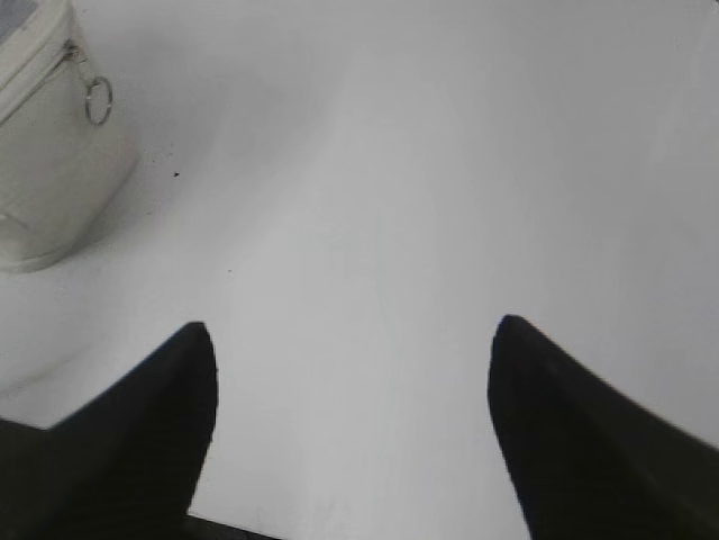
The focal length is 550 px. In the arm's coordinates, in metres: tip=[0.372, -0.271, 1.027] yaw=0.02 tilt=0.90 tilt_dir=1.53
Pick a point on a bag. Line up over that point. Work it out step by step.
Bag: at (51, 169)
Spot straight below the gripper: (318, 472)
Error right in the picture ≈ -0.153 m
Error up in the picture ≈ 0.148 m
Picture right, in the arm's axes = (cos(yaw), sin(yaw)) = (cos(0.02), sin(0.02)) = (1.000, 0.020)
Picture up, in the arm's axes = (-sin(yaw), cos(yaw)) = (-0.020, 1.000)
Move = error right × picture right + error up × picture up = -0.153 × (1.000, 0.020) + 0.148 × (-0.020, 1.000) = (-0.156, 0.145) m
New position = tip + move = (0.372, -0.271) + (-0.156, 0.145) = (0.216, -0.126) m
Length of the move = √((-0.156)² + 0.145²) = 0.213 m
Lined up before moving (within 0.02 m)? 0.213 ≥ 0.02, so no
